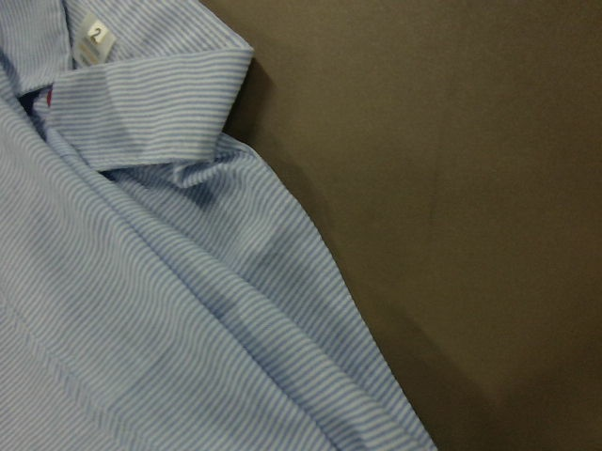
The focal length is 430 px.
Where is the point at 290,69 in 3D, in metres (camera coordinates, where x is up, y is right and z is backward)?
(0.062, -0.005, -0.173)

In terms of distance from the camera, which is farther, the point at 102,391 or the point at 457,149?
the point at 102,391

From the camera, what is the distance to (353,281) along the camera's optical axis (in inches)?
6.41

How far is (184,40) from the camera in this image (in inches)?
7.30

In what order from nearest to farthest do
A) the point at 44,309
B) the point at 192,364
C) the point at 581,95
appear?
the point at 581,95
the point at 192,364
the point at 44,309

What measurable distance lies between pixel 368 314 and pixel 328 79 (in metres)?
0.09

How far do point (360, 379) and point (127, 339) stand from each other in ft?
0.30

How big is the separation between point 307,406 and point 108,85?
16.3 cm

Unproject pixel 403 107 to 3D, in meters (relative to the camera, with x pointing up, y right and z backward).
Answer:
(0.042, 0.036, -0.156)

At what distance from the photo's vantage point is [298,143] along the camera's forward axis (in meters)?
0.17

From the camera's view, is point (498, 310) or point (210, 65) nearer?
point (498, 310)

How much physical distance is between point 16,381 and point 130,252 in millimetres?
105

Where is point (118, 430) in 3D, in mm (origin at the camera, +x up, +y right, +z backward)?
(-85, -76, -179)

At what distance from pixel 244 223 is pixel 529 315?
0.11 metres

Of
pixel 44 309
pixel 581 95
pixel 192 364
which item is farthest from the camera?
pixel 44 309

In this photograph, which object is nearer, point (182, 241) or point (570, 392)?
point (570, 392)

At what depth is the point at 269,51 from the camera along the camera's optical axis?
17.7cm

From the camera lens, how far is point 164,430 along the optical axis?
163 mm

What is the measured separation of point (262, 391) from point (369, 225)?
0.07m

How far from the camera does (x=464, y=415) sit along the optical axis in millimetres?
148

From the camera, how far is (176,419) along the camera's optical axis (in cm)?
16.2

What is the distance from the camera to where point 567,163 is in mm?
137

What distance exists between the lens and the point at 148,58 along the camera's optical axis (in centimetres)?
18.9
